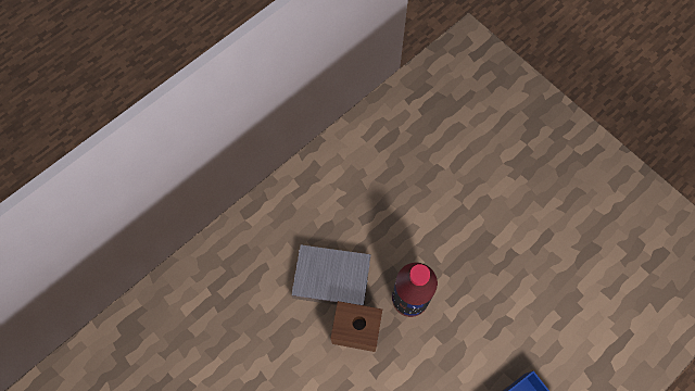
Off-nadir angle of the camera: 20 deg
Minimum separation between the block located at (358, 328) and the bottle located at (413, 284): 0.03 m
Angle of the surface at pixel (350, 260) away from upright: 90 deg
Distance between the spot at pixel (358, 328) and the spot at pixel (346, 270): 0.11 m
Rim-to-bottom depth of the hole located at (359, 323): 0.03 m
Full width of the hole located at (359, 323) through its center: 0.02 m
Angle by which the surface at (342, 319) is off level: 0 deg
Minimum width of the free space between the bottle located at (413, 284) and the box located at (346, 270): 0.05 m
